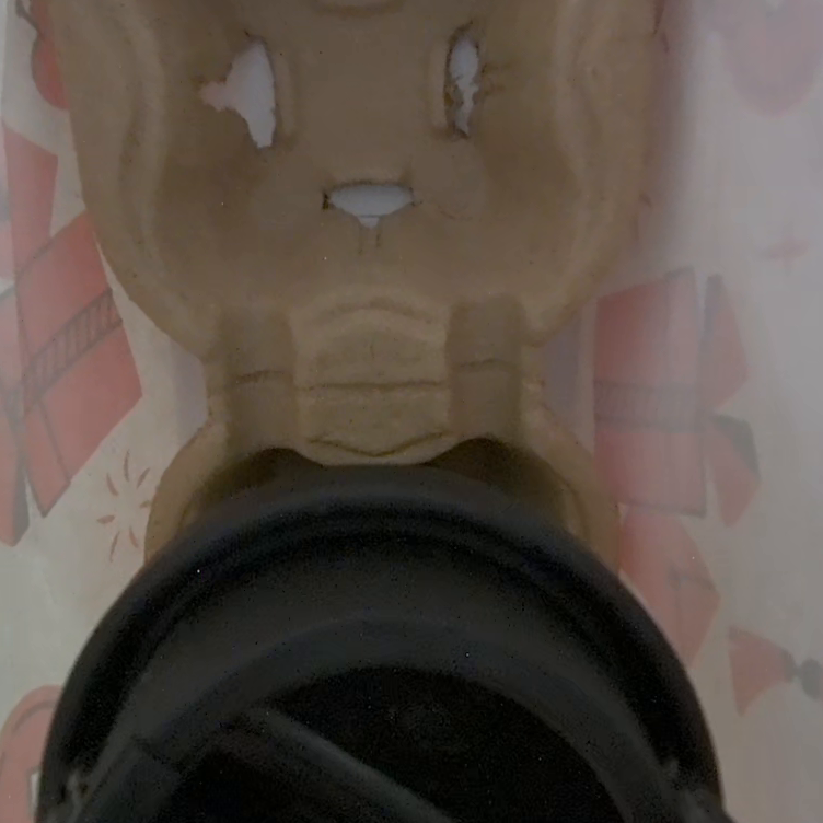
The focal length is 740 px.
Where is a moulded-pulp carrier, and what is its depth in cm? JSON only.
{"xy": [354, 106], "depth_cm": 13.6}
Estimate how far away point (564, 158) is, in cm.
11.3
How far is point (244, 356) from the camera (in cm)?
11.3
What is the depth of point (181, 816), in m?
0.07
